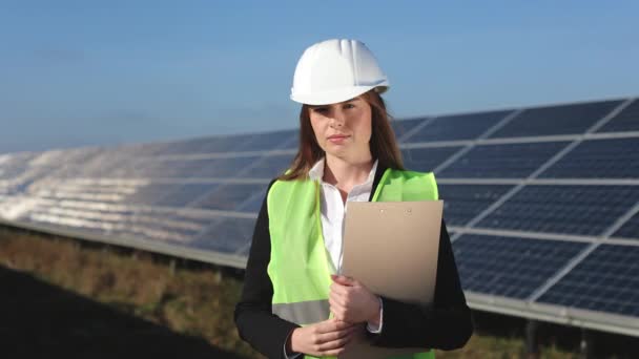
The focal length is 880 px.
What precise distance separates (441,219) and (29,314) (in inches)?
375

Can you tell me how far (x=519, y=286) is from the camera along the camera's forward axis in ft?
27.1

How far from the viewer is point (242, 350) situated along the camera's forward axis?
9.48 m

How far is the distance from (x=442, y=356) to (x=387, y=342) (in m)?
6.37

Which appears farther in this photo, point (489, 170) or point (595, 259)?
point (489, 170)

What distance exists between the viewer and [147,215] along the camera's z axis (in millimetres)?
16156

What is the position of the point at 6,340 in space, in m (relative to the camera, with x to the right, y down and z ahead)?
(-3.41, 1.76, 9.57)

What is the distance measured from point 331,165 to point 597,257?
604 centimetres

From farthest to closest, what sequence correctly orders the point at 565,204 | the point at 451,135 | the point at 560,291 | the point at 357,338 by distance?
the point at 451,135
the point at 565,204
the point at 560,291
the point at 357,338

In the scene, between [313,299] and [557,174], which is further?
[557,174]

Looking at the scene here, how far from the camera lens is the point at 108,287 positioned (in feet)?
43.5

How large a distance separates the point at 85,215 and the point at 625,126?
38.0 ft

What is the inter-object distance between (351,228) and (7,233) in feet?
65.2

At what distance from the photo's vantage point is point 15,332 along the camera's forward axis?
9977 mm

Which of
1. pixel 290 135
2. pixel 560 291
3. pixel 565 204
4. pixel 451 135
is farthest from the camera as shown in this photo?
pixel 290 135

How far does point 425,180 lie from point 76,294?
10.6 m

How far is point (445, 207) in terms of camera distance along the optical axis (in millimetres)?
10633

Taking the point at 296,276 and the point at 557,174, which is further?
the point at 557,174

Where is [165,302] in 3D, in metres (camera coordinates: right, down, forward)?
(-2.09, 1.67, 11.91)

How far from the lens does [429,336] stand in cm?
262

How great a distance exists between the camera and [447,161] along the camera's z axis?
12352mm

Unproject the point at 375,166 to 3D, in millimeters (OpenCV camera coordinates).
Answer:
(185, -43, 2883)

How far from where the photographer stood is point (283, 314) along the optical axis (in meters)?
2.78
